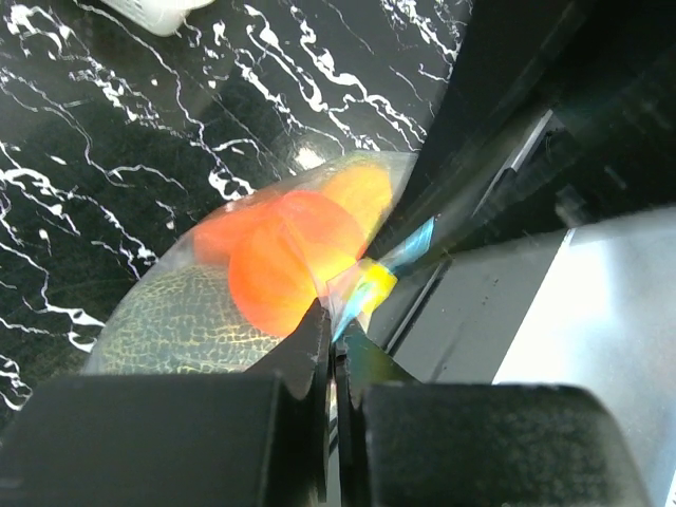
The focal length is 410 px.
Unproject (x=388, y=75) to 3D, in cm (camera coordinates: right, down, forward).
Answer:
(5.4, -20.1, 45.4)

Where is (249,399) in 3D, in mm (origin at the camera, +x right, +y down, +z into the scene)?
(-7, 12, 34)

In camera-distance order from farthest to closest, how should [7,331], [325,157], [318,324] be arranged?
[325,157] > [7,331] > [318,324]

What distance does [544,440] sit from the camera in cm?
3.1

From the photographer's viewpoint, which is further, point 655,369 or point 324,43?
point 655,369

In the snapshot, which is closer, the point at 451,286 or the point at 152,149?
the point at 152,149

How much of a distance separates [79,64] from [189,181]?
125mm

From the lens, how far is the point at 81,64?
333 millimetres

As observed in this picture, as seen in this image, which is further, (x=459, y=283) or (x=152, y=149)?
(x=459, y=283)

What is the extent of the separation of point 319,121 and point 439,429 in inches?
16.17

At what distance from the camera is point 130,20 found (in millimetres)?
352

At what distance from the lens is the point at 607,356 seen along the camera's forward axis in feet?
1.77

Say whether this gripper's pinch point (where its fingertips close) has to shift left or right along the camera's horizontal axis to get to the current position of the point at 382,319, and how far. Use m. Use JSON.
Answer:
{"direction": "right", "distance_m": 0.046}

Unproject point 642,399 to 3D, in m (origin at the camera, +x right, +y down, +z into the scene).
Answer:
(0.413, 0.194, 0.555)

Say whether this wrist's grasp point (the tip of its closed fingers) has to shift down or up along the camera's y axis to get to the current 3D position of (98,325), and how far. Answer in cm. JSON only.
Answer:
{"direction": "down", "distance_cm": 3.4}

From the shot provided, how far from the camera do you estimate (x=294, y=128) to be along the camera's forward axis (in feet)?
1.32

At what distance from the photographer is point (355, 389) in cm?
7.2

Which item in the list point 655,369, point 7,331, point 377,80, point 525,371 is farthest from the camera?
point 655,369

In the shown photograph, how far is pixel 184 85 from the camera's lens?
36.4cm

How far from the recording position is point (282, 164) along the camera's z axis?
0.39 meters

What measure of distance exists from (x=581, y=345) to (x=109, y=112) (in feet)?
1.91

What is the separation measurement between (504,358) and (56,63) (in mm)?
514

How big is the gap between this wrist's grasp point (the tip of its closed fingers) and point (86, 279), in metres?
0.26

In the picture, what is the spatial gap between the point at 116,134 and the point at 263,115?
0.13 m

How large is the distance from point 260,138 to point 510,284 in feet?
1.07

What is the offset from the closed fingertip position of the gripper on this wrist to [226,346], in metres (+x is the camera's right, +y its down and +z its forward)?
(-0.055, 0.026, 0.057)

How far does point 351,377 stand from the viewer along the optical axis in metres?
0.08
